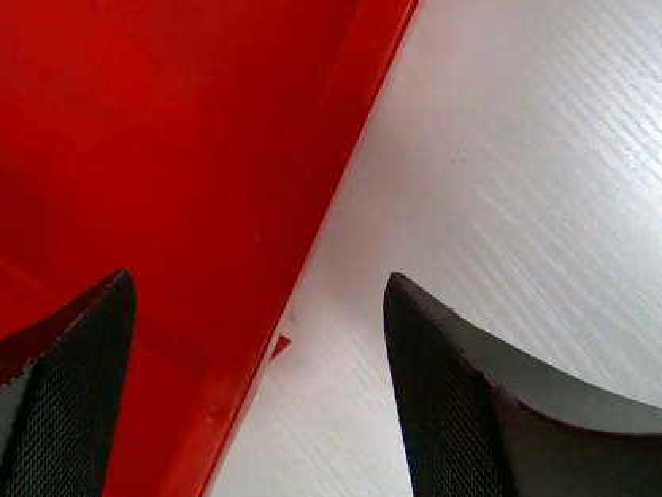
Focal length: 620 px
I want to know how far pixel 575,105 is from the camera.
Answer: 8.3in.
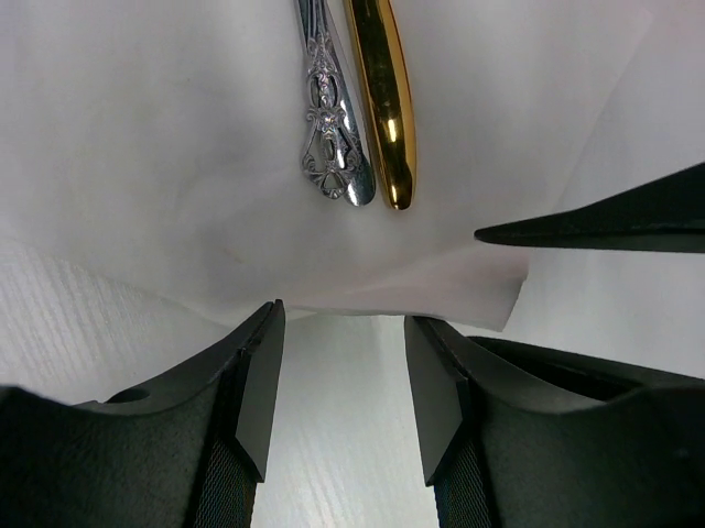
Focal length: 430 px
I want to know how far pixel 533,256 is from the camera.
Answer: 7.8in.
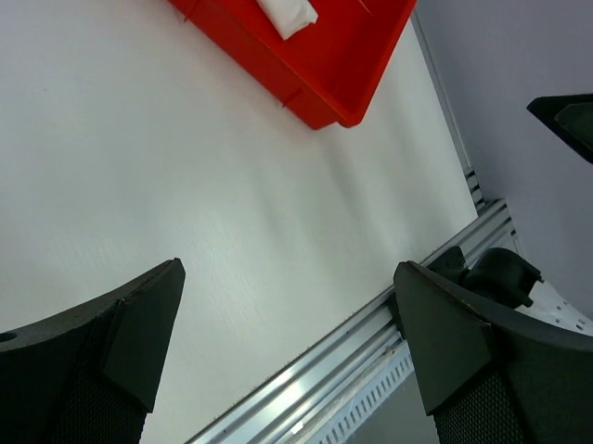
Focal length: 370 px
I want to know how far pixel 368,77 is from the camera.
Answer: 18.5in.
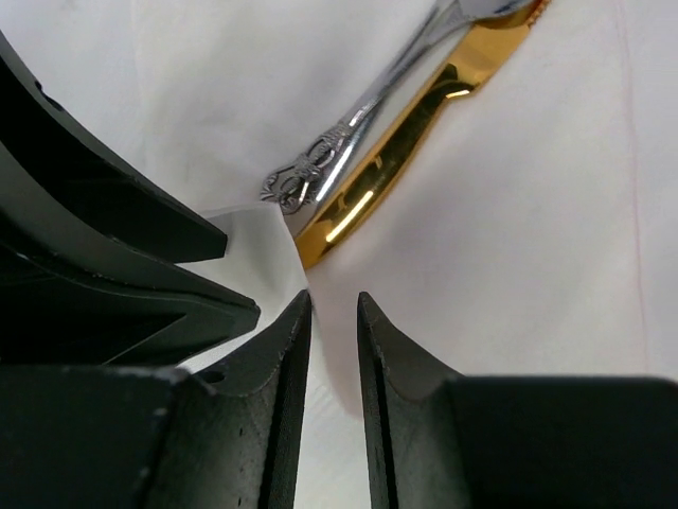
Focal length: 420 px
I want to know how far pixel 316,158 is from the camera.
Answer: 6.9in.
